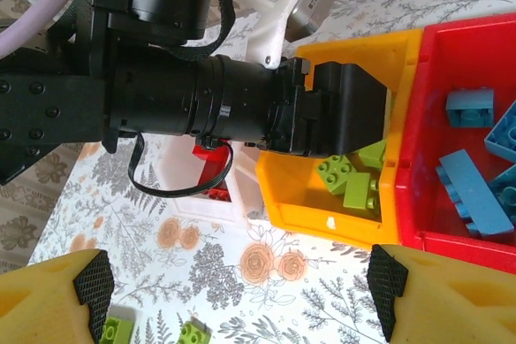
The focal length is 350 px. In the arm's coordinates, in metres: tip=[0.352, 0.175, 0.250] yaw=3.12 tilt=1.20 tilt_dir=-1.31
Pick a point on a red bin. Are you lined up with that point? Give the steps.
Red bin: pixel (446, 65)
Spot straight below the gripper: below the picture
Error right in the picture ≈ 0.087 m
Error up in the picture ≈ 0.185 m
Picture right, in the arm's axes = (cos(yaw), sin(yaw)) = (cos(3.12), sin(3.12)) = (-1.000, 0.022)
Picture up, in the arm's axes = (-sin(yaw), cos(yaw)) = (-0.022, -1.000)
Move = error right * picture right + error up * picture up = 0.087 * (-1.000, 0.022) + 0.185 * (-0.022, -1.000) = (-0.091, -0.183) m
Goal = tip + move = (0.352, 0.175) + (-0.091, -0.183) = (0.261, -0.008) m
Distance to move = sqrt((-0.091)^2 + (-0.183)^2) = 0.204 m
Lined up (within 0.02 m)? 0.204 >= 0.02, so no
